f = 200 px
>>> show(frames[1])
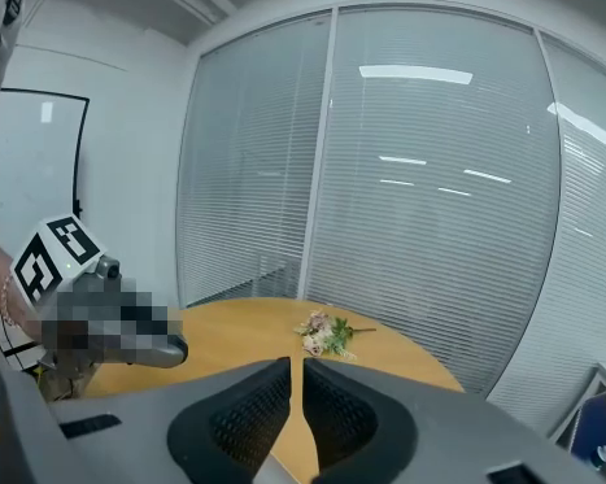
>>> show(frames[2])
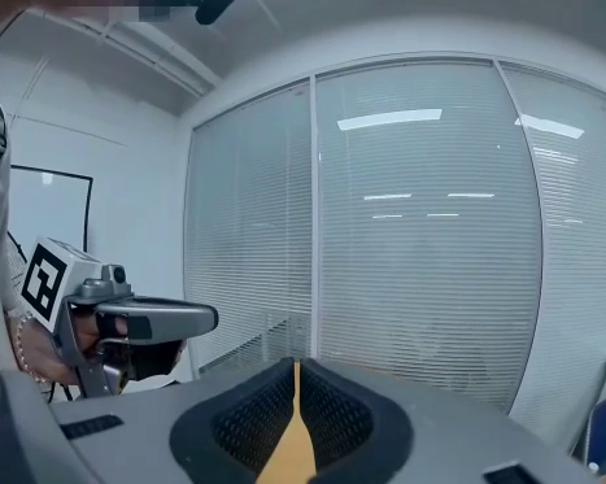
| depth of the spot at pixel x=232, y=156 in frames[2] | 1352 mm. |
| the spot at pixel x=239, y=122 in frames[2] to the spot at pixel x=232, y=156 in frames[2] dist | 293 mm. |
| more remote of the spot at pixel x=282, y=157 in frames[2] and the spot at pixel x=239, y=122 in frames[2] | The spot at pixel x=239, y=122 in frames[2]. |
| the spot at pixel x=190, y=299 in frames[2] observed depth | 1412 mm. |
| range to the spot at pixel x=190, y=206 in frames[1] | 1334 mm. |
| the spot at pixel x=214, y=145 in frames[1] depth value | 1208 mm. |
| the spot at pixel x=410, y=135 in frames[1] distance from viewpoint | 766 mm. |
